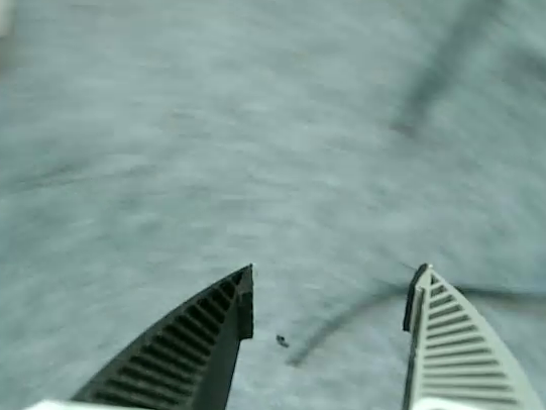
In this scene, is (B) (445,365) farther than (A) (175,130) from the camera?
No

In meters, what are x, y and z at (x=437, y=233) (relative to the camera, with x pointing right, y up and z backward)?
(0.073, -0.013, -0.204)

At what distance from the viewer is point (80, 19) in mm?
225

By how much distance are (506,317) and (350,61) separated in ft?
0.43

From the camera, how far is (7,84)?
0.23 m

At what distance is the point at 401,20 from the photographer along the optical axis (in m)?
0.20

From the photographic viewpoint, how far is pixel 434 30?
0.667ft

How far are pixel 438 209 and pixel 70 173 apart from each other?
0.17 meters

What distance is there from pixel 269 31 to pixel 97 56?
8.5cm

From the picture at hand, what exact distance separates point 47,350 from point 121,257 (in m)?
0.06

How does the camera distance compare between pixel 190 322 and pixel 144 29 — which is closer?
pixel 190 322

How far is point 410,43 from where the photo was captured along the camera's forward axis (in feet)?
0.67

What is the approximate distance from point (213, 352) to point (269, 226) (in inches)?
4.63

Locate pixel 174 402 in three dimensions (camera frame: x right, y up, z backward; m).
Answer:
(-0.018, -0.036, -0.083)

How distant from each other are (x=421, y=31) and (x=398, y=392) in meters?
0.16

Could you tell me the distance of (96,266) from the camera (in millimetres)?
222

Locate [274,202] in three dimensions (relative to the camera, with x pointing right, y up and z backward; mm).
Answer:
(0, 1, -212)

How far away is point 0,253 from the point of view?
22.8cm

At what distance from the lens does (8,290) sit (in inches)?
8.96

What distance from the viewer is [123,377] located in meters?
0.09
